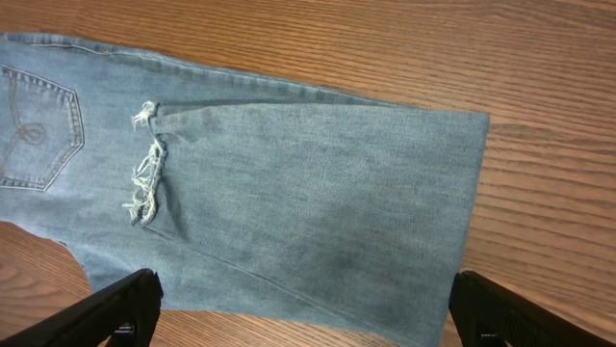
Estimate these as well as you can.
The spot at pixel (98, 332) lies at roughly 0.068 metres from the camera.
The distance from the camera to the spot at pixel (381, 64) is 0.270 metres.
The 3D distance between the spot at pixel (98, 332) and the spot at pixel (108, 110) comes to 0.339 metres.
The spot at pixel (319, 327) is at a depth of 0.273 metres.
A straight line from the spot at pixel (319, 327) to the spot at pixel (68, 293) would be 0.287 metres long.
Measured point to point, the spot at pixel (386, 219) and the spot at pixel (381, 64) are 0.133 metres apart.
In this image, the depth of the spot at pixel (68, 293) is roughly 0.347 metres.
